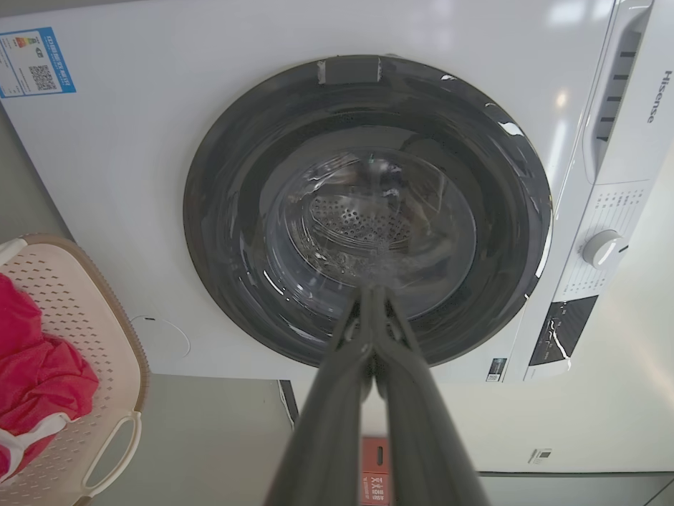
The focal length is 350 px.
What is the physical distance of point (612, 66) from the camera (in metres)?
0.396

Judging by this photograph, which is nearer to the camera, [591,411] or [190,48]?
[190,48]

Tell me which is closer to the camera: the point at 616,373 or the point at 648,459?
the point at 616,373

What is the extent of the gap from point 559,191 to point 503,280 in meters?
0.155

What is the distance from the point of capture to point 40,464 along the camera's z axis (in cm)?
46.2

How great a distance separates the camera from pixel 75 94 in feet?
1.540

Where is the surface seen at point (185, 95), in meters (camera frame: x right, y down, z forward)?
(-0.182, -0.191, 0.454)

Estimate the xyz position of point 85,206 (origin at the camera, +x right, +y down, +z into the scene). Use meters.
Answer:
(-0.370, -0.068, 0.557)

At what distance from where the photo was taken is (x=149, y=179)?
1.702ft

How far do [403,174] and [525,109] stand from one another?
6.93 inches

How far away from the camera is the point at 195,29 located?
417mm

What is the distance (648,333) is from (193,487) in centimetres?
143.8

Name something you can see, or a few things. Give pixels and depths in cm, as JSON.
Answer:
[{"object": "basket", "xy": [123, 340], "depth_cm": 53.6}]

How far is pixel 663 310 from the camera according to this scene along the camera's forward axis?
3.185ft

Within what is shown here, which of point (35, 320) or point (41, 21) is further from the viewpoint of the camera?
point (35, 320)

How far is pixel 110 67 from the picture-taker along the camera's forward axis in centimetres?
44.7

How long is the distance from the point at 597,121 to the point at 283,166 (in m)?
0.422

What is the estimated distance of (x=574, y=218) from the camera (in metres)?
0.507
